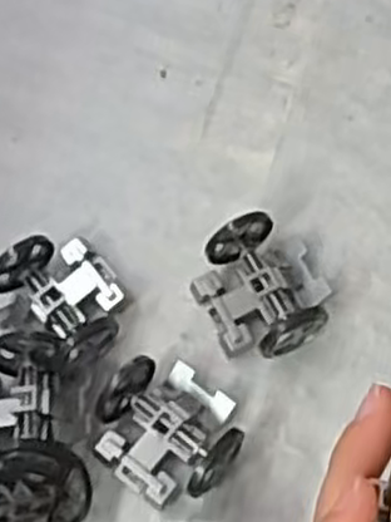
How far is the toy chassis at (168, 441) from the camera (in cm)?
33.2
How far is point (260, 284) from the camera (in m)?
0.333
